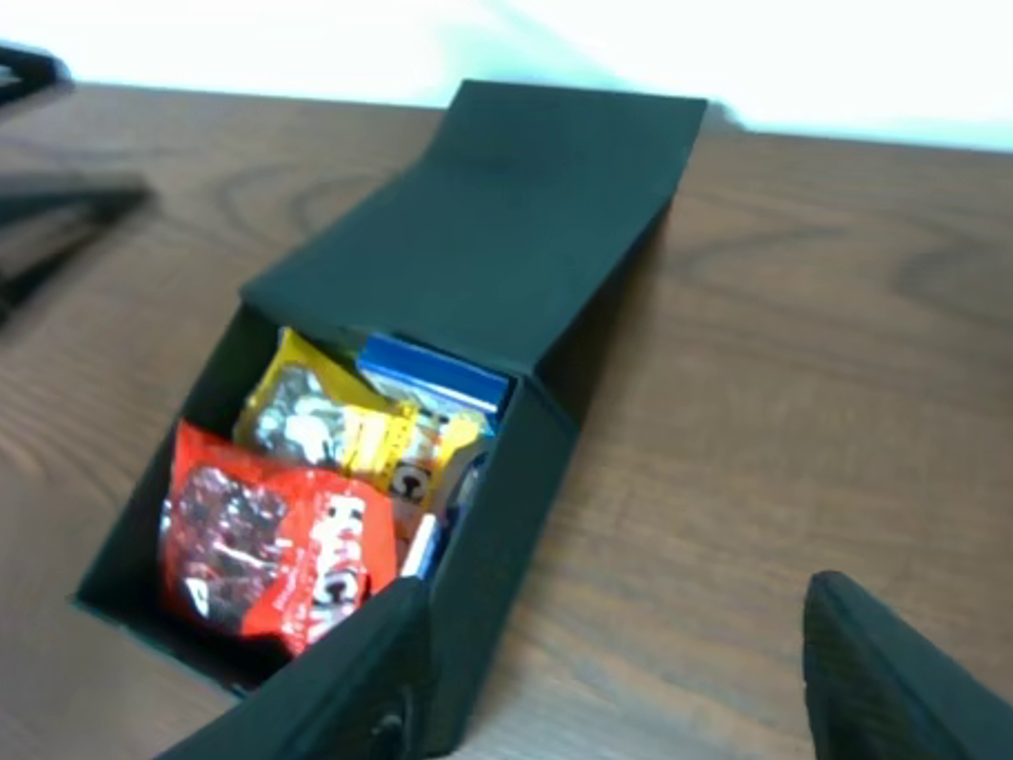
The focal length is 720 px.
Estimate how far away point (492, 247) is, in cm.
42.9
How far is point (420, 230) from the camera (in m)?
0.45
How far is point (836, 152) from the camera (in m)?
0.44
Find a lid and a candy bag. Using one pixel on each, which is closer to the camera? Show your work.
Lid: pixel (465, 261), depth ≈ 42.1 cm
Candy bag: pixel (276, 527), depth ≈ 35.7 cm
Depths: 35.7 < 42.1
Closer to the camera: candy bag
